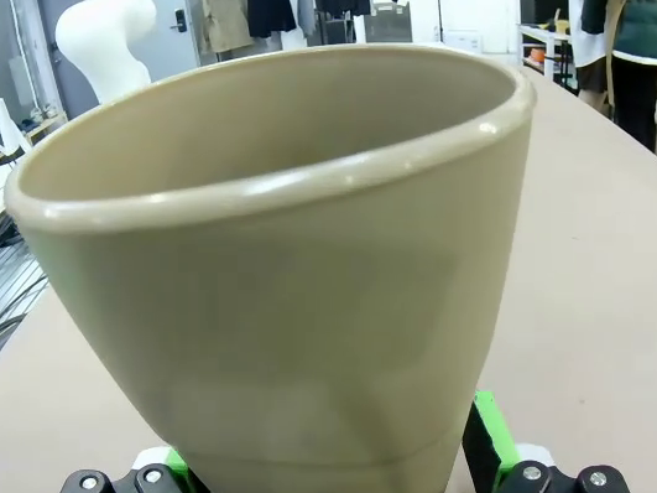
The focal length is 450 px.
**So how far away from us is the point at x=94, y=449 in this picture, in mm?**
194

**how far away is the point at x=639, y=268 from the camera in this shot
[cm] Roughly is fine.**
25

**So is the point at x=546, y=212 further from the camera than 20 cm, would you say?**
Yes

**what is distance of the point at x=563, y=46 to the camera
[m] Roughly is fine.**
2.37

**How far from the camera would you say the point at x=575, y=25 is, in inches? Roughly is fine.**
68

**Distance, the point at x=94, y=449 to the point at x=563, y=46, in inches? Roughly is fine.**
119

